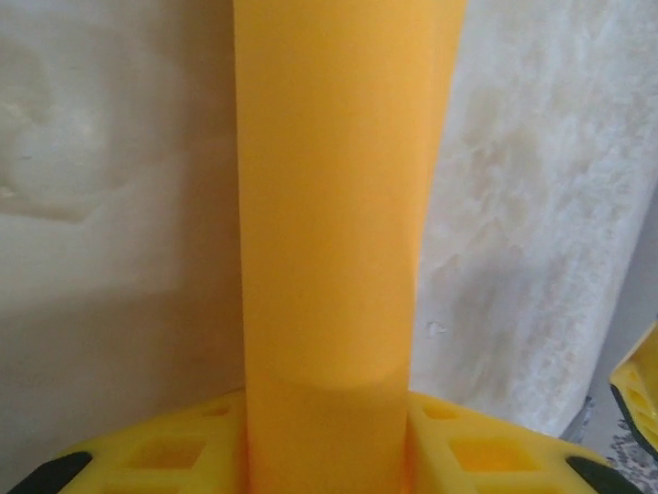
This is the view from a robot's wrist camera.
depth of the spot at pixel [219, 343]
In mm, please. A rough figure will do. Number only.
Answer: 95
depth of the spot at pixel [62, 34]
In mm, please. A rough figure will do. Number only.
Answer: 60
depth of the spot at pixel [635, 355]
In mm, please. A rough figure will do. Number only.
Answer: 157
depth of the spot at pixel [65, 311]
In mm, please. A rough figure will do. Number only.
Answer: 70
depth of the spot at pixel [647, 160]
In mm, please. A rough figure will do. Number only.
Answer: 396
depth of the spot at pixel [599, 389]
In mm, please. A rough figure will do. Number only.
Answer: 579
